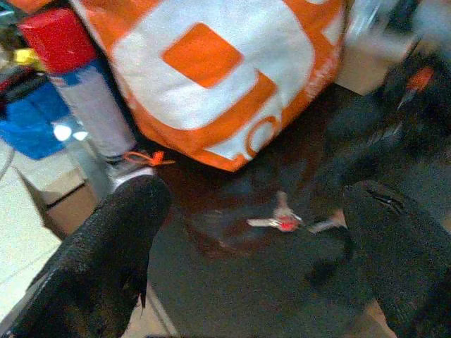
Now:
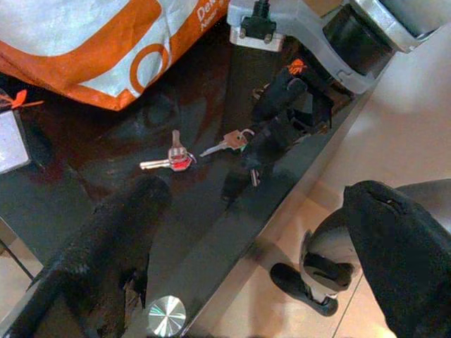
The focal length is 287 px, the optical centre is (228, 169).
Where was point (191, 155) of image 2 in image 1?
[298, 217]
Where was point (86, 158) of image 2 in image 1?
[202, 212]
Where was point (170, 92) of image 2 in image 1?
[277, 157]
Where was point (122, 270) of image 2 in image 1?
on the gripper
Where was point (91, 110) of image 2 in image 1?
[209, 169]
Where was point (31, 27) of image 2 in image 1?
[180, 109]
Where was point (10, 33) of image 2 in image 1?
[165, 114]
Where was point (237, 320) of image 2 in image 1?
out of view
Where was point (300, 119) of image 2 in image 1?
moved
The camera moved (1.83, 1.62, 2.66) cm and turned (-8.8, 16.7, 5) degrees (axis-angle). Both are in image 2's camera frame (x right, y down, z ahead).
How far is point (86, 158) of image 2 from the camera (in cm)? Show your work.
Match in image 1: (202, 212)
Lens distortion: small
Without the rotation = (202, 212) rotated by (8.8, -16.7, -5) degrees = (116, 175)
Shift in x = 116 - 86 = 30 px
Pixels from centre = 116 - 228 = -112 px
Depth = (focal length · move right - pixels from centre · move ahead) / shift = (287 · 1.83 - (-112) · 2.66) / 30 = (525.21 - (-297.92)) / 30 = 823.13 / 30 = 27.4 cm
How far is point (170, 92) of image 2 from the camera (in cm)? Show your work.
Match in image 1: (277, 157)
Lens distortion: small
Without the rotation = (277, 157) rotated by (8.8, -16.7, -5) degrees = (190, 112)
Shift in x = 190 - 170 = 20 px
Pixels from centre = 190 - 228 = -38 px
Depth = (focal length · move right - pixels from centre · move ahead) / shift = (287 · 1.83 - (-38) · 2.66) / 20 = (525.21 - (-101.08)) / 20 = 626.29 / 20 = 31.3 cm
